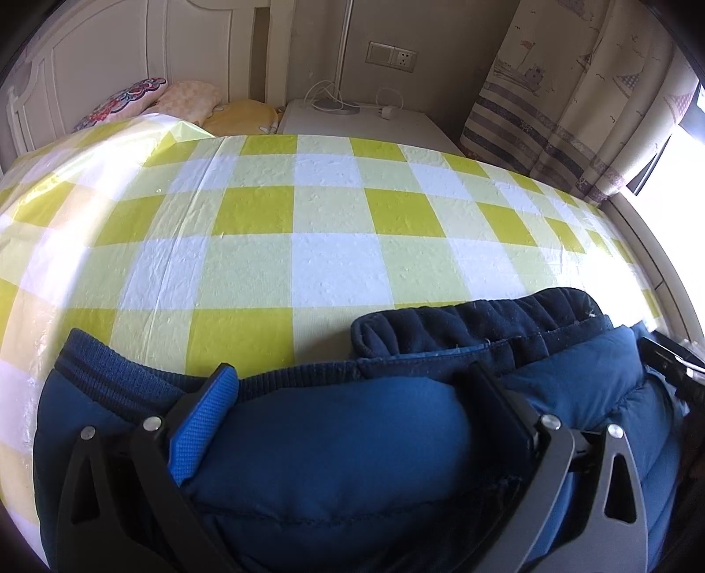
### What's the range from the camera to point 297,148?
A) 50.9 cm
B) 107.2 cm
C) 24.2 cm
C)

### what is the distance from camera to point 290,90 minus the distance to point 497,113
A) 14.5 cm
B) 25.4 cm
A)

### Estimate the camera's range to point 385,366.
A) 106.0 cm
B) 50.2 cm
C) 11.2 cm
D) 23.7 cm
C)

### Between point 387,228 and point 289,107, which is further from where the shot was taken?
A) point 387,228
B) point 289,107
B)

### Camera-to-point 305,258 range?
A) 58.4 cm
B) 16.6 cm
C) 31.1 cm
B)

